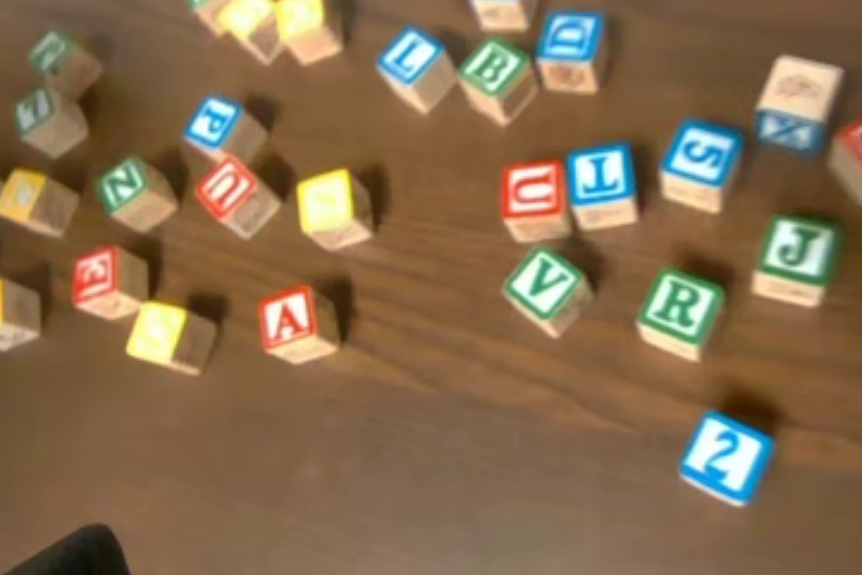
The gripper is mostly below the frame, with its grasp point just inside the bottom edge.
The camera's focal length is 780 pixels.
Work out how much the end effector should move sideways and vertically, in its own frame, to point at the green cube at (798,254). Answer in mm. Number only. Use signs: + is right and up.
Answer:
(+132, -58)
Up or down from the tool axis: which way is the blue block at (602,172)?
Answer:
down
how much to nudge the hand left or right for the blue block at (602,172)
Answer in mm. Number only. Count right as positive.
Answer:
+50
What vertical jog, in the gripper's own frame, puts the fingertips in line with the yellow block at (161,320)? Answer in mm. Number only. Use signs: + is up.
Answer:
-121
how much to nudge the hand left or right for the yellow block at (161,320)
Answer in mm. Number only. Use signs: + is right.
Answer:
-185
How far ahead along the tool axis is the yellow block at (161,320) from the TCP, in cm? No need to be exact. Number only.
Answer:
30
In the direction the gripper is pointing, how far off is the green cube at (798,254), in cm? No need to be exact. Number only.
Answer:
25
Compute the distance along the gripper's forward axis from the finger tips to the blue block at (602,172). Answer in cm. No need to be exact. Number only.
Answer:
30
